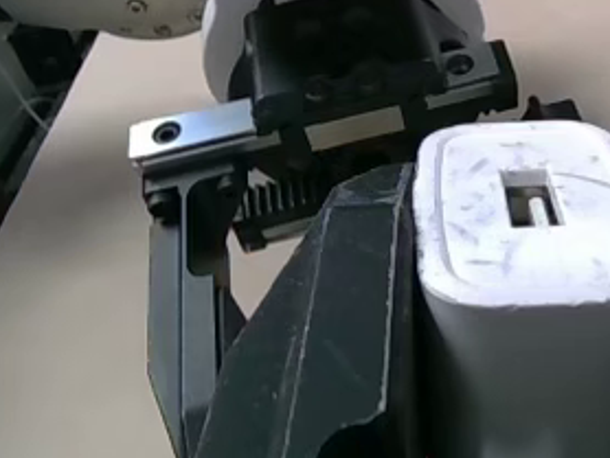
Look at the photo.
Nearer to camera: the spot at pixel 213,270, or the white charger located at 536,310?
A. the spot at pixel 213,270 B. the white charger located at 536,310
B.
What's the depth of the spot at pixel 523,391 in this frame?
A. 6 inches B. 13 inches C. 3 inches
C.
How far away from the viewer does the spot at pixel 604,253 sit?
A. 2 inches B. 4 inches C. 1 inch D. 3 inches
D.
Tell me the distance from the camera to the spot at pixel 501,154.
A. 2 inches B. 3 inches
B.
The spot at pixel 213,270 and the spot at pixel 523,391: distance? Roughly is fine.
4 inches
